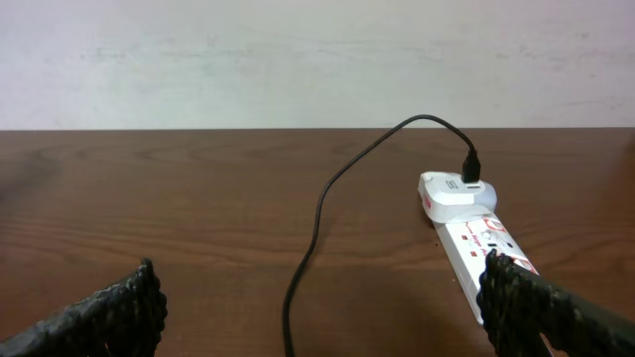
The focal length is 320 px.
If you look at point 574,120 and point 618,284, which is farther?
point 574,120

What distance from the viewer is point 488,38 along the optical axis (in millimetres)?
523

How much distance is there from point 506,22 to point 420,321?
0.493 meters

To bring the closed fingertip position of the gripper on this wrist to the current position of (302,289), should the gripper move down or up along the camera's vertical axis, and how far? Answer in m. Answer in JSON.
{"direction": "down", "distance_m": 0.068}

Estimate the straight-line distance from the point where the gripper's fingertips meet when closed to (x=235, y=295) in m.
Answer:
0.223

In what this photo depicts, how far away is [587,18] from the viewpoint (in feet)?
1.646

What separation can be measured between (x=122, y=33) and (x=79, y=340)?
616 mm

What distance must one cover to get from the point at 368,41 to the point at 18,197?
0.567 m

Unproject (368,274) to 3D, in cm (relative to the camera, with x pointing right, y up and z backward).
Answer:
(5.2, -9.3, -30.8)

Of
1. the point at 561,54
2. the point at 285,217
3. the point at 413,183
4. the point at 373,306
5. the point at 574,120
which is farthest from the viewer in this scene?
the point at 574,120

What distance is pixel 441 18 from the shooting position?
0.511m

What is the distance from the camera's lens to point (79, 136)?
0.614 m

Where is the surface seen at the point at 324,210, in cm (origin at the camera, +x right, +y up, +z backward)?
(1.3, -4.1, -39.5)

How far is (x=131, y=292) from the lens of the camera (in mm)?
82

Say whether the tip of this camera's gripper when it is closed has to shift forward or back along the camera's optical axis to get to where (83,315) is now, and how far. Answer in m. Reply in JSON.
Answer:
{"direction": "back", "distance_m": 0.026}

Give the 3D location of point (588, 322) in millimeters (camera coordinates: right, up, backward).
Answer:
(51, -27, -60)

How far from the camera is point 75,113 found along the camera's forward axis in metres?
0.621

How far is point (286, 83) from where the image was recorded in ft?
1.885

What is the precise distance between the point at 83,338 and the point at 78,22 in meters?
0.654

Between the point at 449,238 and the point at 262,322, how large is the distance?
0.189m

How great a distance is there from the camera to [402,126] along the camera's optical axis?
58.6cm

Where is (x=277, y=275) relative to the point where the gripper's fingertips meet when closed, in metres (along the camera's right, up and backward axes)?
(-0.036, -0.060, -0.216)

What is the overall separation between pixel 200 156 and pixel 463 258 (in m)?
0.418

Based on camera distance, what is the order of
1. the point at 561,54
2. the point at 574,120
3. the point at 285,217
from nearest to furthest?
the point at 285,217
the point at 561,54
the point at 574,120

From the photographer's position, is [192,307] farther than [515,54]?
No

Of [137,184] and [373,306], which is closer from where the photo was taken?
[373,306]

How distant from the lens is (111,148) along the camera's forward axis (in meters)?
0.567
